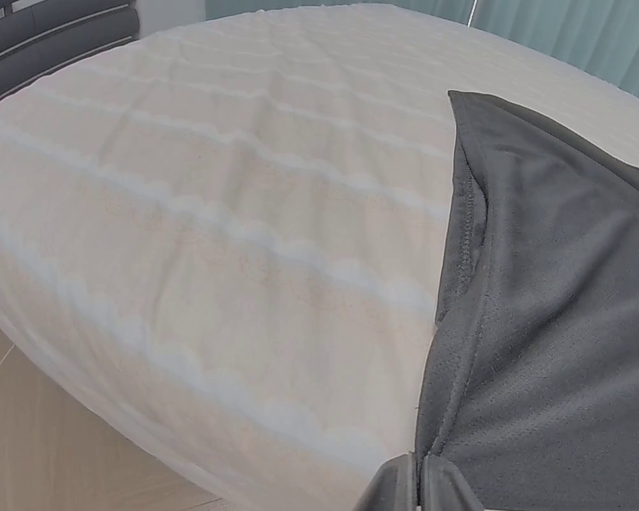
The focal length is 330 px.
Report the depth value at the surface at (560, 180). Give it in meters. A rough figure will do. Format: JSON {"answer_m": 0.23}
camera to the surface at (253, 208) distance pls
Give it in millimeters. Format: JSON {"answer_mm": 199}
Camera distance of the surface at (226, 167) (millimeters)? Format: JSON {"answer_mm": 228}
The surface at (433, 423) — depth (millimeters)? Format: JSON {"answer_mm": 108}
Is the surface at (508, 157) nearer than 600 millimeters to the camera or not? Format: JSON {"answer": true}
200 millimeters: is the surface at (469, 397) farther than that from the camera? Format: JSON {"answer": false}
